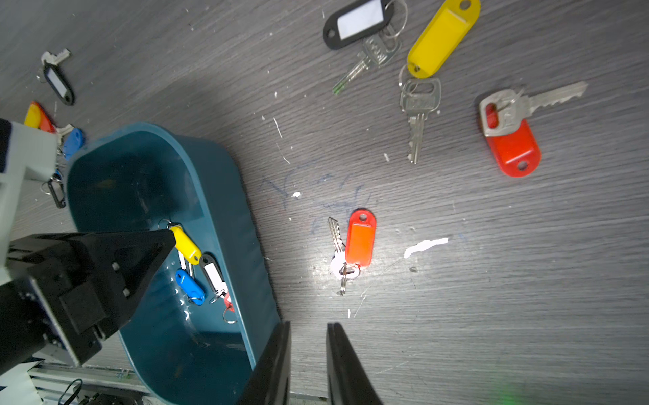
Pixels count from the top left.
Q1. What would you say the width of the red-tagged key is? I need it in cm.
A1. My estimate is 2 cm.

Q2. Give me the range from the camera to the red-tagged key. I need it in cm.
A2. The red-tagged key sits about 19 cm away.

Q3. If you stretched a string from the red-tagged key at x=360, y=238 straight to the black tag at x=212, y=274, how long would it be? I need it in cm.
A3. About 17 cm apart.

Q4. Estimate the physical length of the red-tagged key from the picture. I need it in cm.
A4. That's around 5 cm.

